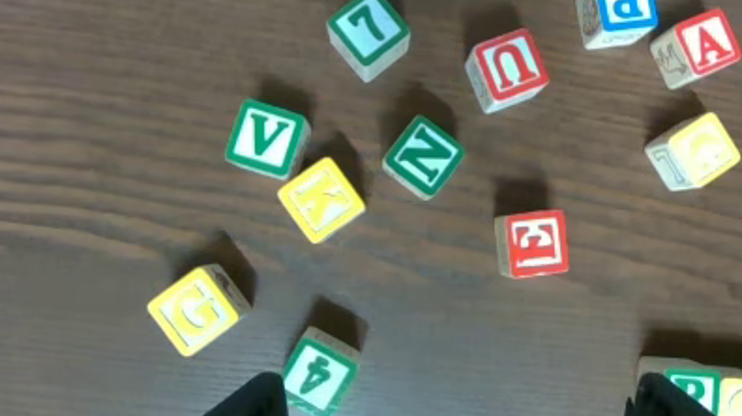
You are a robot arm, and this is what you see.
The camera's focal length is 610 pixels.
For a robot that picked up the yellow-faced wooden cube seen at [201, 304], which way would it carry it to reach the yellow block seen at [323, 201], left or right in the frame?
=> right
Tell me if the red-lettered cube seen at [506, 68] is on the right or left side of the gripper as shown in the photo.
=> right
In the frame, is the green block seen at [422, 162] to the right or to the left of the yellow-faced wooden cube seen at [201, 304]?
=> right
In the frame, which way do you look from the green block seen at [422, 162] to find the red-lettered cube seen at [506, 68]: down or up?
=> up
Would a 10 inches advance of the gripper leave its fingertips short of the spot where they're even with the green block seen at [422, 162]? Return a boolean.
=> false
